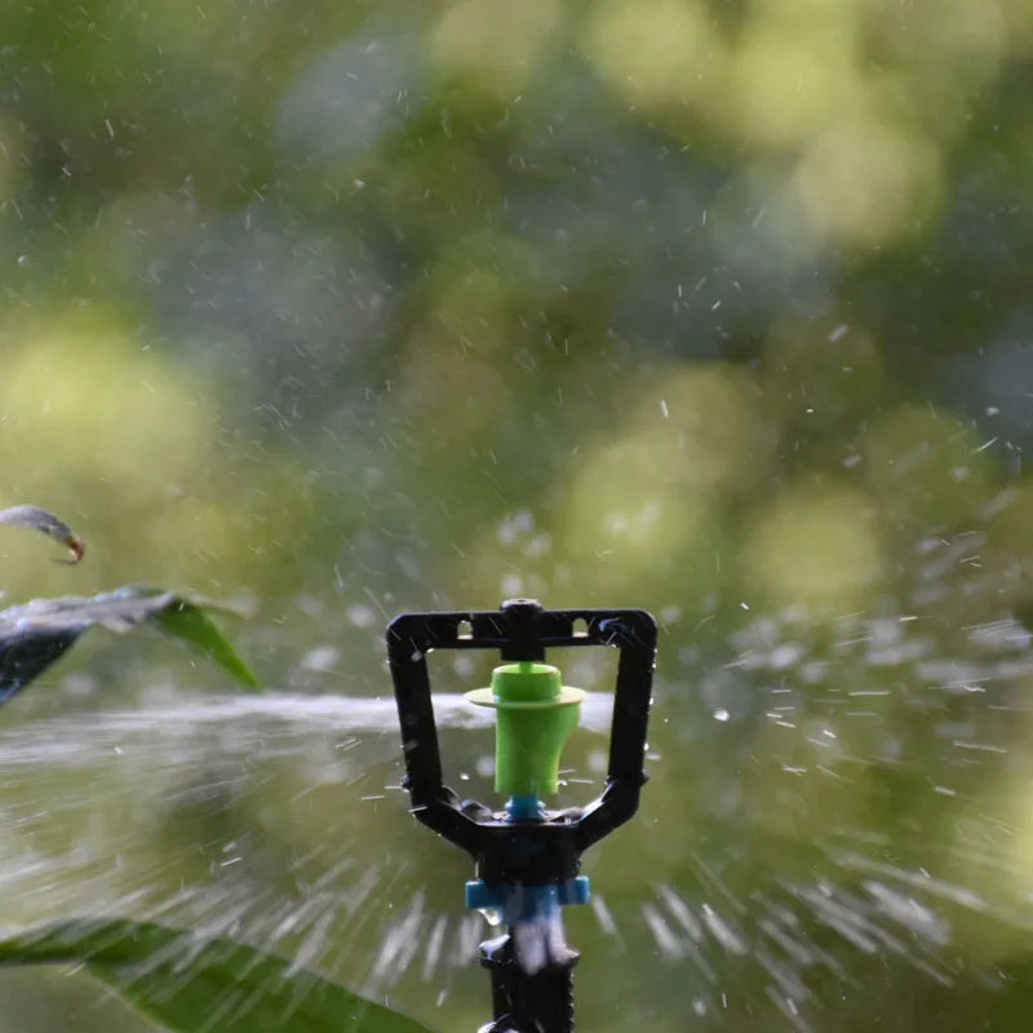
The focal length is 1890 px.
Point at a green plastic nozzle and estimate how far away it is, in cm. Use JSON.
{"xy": [530, 726], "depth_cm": 31.8}
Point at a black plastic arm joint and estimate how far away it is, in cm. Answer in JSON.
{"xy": [522, 643], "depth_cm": 31.0}
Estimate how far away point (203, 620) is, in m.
0.42
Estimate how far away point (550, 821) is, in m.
0.32
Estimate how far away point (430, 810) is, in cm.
31.1
